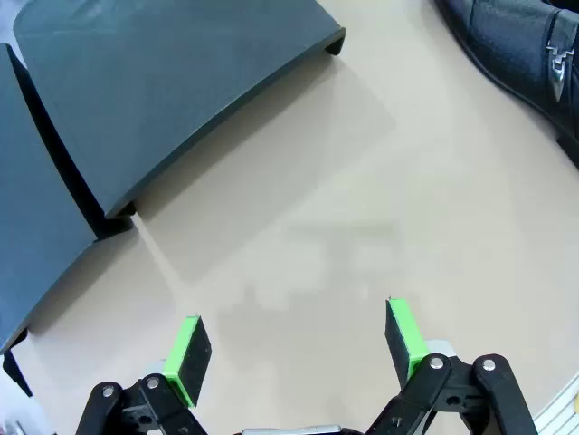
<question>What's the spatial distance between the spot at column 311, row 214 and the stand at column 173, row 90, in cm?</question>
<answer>13.6cm</answer>
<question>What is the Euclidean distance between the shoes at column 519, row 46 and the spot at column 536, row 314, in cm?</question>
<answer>21.6cm</answer>
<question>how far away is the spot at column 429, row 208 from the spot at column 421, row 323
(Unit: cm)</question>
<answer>8.7cm</answer>
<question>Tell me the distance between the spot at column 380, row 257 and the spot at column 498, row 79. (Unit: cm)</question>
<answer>18.8cm</answer>
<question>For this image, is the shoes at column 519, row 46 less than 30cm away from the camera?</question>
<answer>Yes</answer>
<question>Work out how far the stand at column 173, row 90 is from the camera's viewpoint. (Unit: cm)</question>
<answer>20.2cm</answer>
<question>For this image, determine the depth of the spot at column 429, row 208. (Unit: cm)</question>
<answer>23.5cm</answer>
